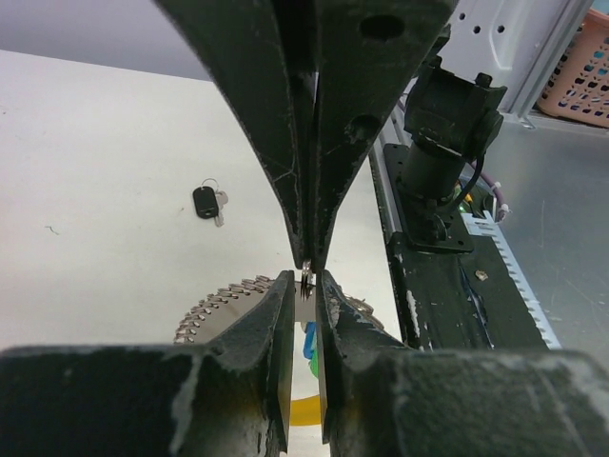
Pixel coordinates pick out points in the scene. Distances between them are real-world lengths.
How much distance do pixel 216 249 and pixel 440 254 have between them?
0.714 ft

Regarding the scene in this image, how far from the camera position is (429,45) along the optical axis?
6.4 centimetres

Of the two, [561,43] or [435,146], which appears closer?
[435,146]

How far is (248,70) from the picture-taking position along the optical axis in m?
0.08

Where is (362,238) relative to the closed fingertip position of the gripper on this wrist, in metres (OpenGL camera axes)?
(0.055, 0.008, -0.229)

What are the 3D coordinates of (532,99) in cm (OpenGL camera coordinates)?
(39.6, 22.9, -65.6)

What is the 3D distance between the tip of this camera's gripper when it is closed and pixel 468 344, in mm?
212

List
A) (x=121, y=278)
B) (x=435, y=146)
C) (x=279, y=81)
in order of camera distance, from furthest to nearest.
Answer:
(x=435, y=146), (x=121, y=278), (x=279, y=81)

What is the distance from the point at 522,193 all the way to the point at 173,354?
1.760ft

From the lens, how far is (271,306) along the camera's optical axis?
10.2 centimetres

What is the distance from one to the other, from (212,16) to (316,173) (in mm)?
53

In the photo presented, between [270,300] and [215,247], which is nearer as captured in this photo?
[270,300]

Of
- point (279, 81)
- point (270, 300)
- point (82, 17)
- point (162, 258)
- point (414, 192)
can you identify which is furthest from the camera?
point (82, 17)

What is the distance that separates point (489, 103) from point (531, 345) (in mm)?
210

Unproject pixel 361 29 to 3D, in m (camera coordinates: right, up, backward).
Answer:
(0.008, 0.033, -0.062)

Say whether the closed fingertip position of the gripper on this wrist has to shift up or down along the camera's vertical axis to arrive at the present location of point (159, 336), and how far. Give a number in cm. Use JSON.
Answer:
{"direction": "down", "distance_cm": 6.0}

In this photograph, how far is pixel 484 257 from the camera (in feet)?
1.24

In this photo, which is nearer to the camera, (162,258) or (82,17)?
(162,258)

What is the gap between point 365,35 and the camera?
6.3cm

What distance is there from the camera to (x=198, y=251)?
1.090 feet

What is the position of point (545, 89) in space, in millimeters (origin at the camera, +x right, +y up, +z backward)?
(440, 260, -687)

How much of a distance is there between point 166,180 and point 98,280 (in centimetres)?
14.1

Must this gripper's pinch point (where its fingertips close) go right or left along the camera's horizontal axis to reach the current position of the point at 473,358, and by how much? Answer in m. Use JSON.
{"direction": "right", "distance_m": 0.017}

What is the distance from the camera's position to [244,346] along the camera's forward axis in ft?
0.25

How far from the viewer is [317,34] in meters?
0.06

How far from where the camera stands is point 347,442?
0.06 metres

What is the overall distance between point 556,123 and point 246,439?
803 mm
